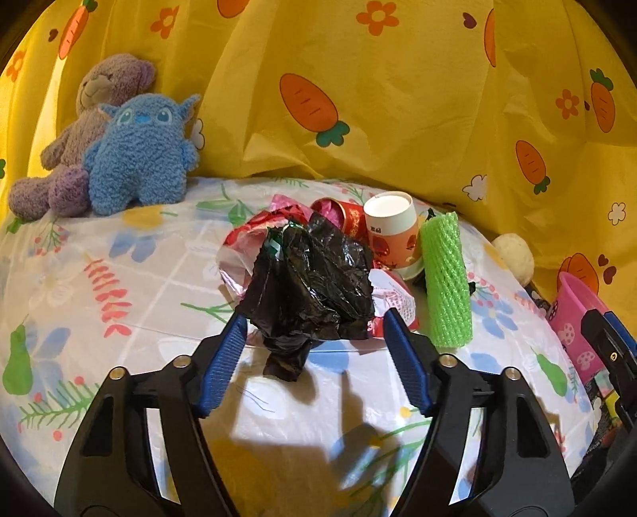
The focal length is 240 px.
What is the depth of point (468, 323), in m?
0.18
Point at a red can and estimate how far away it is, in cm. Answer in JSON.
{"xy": [346, 214], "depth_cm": 25.0}
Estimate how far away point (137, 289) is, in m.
0.19
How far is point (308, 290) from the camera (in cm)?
11.2
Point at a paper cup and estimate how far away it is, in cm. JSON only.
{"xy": [391, 234], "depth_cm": 23.2}
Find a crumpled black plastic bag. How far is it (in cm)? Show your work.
Location: (314, 286)
Endpoints: (280, 227), (328, 340)
Span in pixels = √((328 − 280)² + (340 − 227)²) = 123 px
Real span ≈ 6.2 cm
Distance = focal length × real span / span in pixels = 240 × 6.2 / 123 = 12.1 cm
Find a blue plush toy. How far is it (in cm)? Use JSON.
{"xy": [139, 154], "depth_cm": 25.4}
